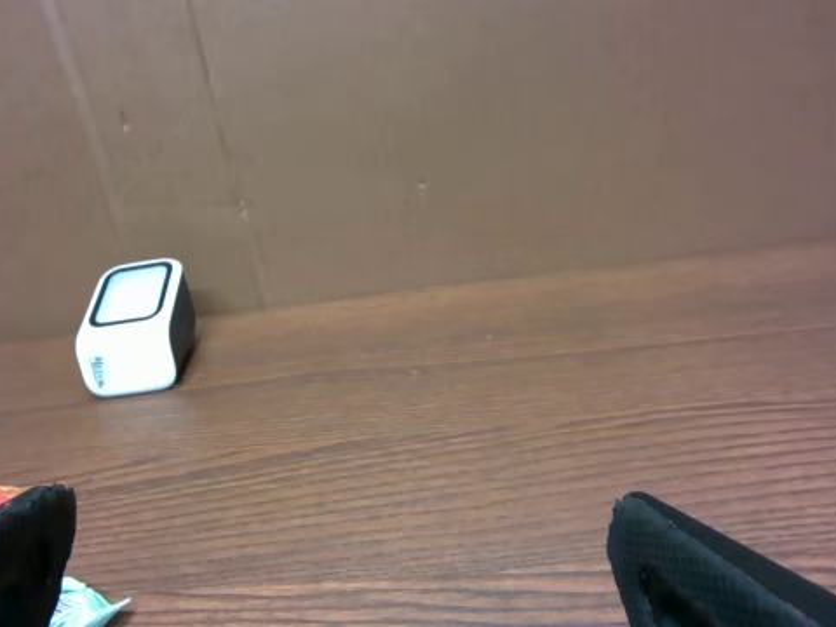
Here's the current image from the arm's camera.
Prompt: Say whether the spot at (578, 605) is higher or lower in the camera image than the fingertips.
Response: lower

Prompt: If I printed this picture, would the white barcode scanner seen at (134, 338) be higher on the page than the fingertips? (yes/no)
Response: yes

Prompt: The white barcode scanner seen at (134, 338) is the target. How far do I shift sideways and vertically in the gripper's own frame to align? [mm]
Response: left 187 millimeters, down 160 millimeters

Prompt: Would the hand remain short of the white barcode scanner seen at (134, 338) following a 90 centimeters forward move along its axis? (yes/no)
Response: no

